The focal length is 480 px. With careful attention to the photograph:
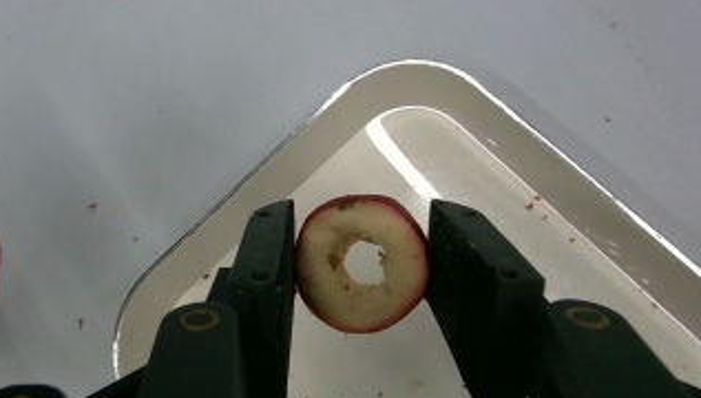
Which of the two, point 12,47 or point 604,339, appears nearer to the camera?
point 604,339

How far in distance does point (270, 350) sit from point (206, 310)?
0.01 meters

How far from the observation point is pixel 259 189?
6.46 inches

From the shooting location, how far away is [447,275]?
8.9cm

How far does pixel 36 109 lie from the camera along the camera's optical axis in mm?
211

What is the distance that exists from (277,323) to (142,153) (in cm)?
14.7

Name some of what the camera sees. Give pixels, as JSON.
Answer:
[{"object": "cored fruit ring", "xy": [361, 264]}]

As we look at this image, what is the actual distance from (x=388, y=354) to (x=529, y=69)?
105 mm

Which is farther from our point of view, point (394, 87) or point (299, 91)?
point (299, 91)

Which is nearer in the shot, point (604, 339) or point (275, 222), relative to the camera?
point (604, 339)

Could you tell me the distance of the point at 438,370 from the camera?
0.482 ft

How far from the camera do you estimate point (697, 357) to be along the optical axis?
0.14m

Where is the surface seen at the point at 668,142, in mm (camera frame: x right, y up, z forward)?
(96, 17, 152)

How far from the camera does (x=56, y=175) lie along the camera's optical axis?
0.657 feet

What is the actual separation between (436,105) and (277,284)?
0.362ft

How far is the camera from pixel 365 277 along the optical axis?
0.514ft

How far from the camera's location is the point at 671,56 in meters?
0.16

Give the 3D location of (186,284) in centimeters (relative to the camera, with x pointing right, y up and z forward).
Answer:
(-5.9, -3.1, 17.0)
